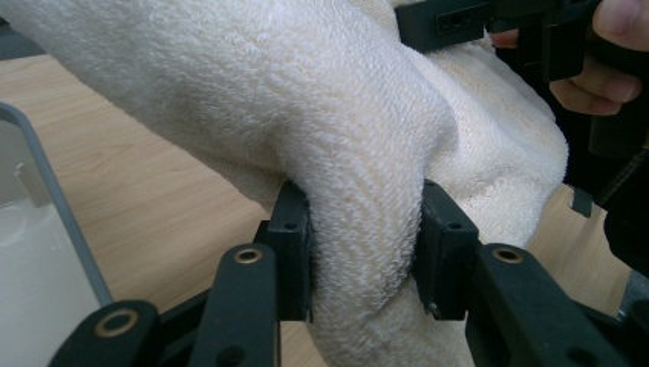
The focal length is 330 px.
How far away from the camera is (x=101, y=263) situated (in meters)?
0.238

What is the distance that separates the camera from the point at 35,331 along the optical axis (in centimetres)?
20.3

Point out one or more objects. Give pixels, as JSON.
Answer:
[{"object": "bin wall", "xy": [54, 207]}]

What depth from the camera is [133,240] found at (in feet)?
0.835

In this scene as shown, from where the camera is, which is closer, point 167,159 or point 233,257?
point 233,257

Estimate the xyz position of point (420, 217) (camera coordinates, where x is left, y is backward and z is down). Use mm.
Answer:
(-25, -87, 9)

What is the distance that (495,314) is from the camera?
0.061 metres

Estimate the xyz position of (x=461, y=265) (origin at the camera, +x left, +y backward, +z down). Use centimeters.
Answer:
(-3.1, -7.6, 1.9)

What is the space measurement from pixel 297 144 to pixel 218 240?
0.208 metres

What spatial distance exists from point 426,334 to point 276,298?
0.049m

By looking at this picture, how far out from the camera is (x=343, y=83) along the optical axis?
0.084m

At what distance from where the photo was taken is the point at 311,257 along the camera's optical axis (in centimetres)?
8.4

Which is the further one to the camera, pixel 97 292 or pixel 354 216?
pixel 97 292

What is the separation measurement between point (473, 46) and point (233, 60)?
0.144 metres

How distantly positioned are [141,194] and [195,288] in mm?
101

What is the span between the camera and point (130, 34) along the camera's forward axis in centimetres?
7.8

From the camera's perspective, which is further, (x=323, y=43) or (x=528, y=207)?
(x=528, y=207)

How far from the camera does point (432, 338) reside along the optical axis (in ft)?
0.287
